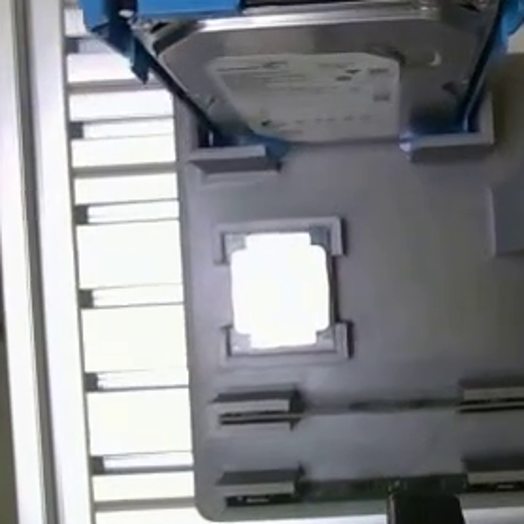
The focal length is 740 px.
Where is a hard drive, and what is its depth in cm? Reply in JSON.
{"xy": [296, 46], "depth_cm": 21.1}
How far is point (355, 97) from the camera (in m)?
0.262
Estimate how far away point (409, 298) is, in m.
0.337
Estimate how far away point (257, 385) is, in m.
0.337
